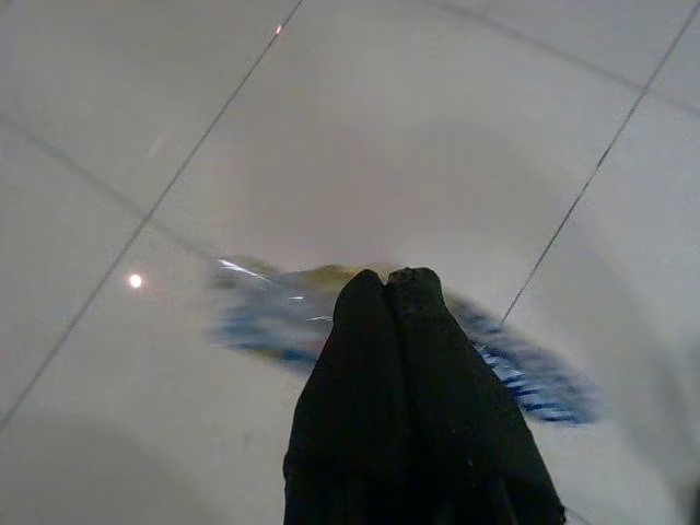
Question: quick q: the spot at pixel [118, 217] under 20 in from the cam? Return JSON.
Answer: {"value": false}

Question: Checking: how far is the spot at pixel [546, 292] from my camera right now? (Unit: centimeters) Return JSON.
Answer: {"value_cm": 57.2}

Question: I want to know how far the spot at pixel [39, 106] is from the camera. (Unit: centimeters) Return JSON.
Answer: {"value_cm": 84.2}

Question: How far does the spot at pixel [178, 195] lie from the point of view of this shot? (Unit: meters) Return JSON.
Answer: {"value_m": 0.712}

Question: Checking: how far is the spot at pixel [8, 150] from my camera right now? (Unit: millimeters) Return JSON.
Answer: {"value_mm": 833}

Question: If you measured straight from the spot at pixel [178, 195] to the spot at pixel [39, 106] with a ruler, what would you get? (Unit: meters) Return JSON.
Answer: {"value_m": 0.396}

